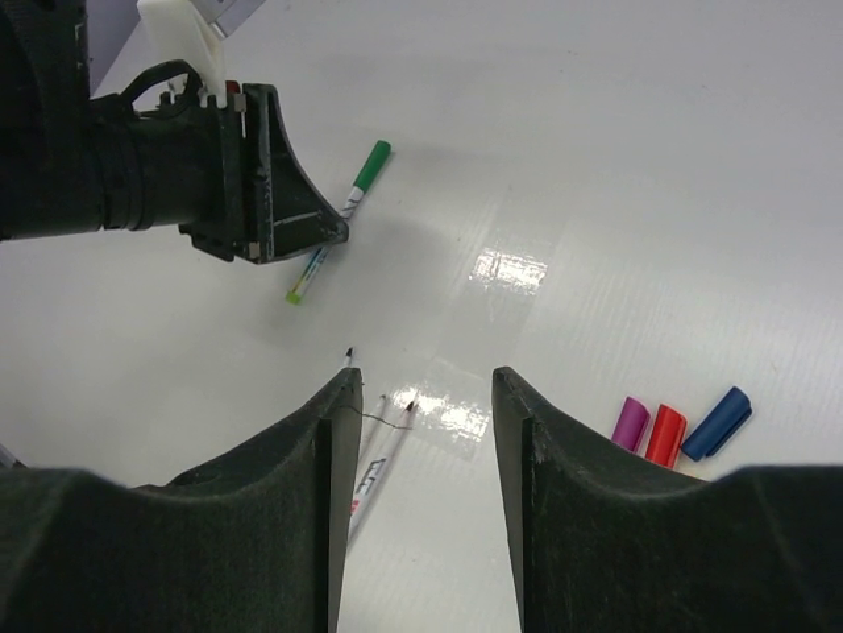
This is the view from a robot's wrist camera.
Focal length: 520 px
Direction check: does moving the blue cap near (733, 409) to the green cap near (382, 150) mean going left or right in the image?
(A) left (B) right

A

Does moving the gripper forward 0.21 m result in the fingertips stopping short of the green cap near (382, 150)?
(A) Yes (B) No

A

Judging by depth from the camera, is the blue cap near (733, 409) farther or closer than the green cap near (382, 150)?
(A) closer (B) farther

A

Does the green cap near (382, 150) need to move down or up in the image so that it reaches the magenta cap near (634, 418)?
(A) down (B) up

A

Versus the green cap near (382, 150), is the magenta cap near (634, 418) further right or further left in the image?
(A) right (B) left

A

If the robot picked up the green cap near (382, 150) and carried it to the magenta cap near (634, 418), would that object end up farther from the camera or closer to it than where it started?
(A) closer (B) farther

A

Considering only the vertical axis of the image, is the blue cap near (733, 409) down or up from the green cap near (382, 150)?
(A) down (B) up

A

